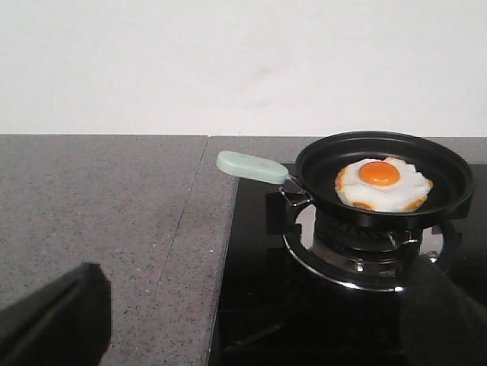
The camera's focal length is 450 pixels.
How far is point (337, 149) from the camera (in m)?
0.500
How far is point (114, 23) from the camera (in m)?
0.628
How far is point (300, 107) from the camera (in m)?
0.692
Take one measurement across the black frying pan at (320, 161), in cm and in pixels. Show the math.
Real span ≈ 22.1 cm
Opposite edges: (219, 156), (471, 193)
Span in the image = √((471 - 219)² + (193 - 156)²) = 255 px
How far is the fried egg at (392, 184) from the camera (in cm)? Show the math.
Real span ≈ 9.2 cm
Opposite edges: (335, 184), (432, 184)
Span in the image = 432 - 335 = 97 px
Depth = focal length × real span / span in the image = 450 × 9.2 / 97 = 42.7 cm
